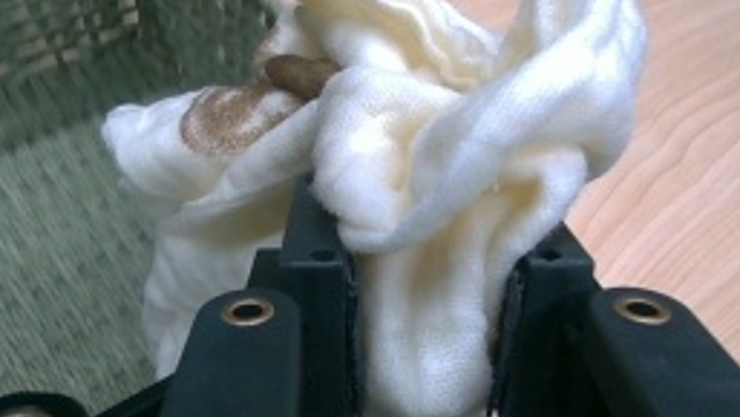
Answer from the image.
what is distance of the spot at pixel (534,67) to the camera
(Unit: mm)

83 mm

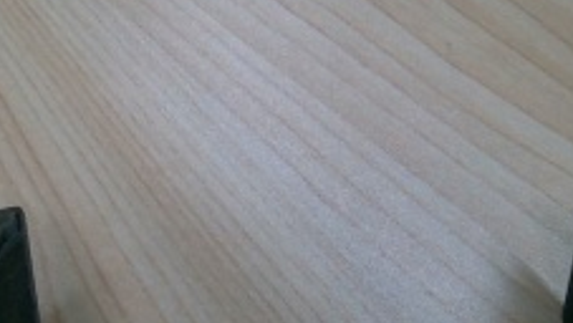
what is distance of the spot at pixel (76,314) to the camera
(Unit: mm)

92 mm

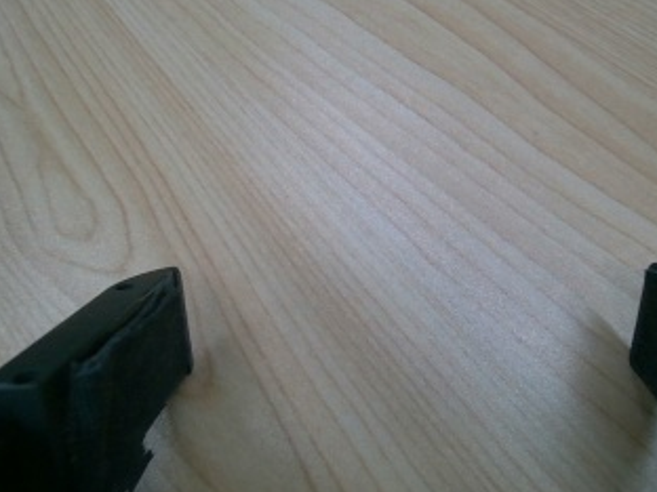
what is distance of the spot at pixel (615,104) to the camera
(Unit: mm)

122 mm

